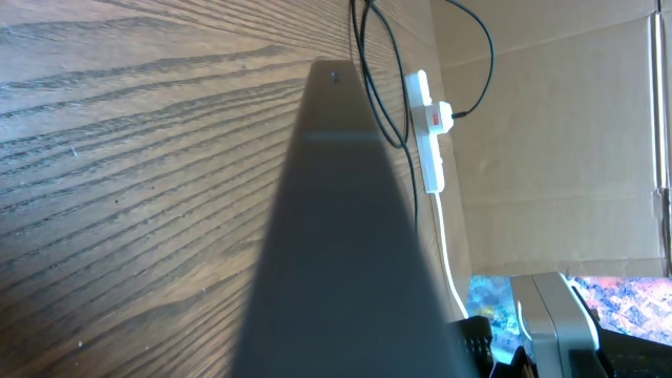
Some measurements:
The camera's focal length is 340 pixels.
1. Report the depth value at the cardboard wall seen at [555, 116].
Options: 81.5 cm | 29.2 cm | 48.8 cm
81.5 cm
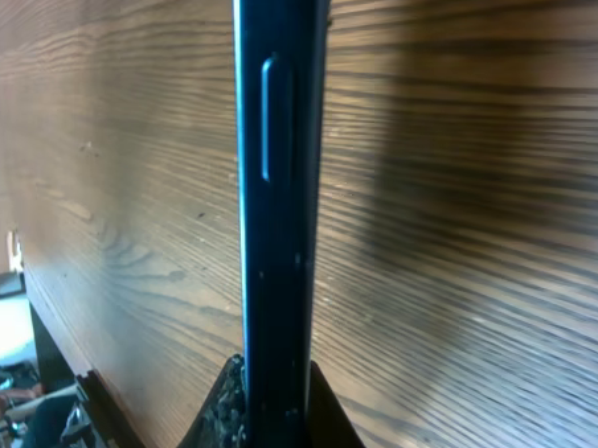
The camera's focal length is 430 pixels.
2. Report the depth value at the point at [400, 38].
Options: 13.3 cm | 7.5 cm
13.3 cm
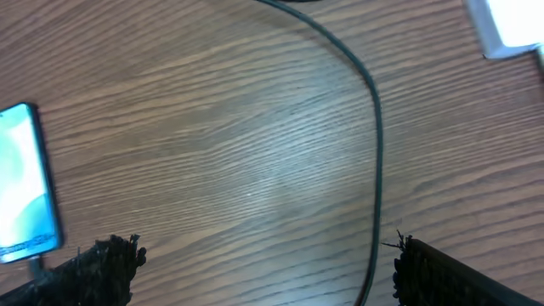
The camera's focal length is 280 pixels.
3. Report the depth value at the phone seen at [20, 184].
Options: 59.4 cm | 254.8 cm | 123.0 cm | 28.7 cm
28.7 cm
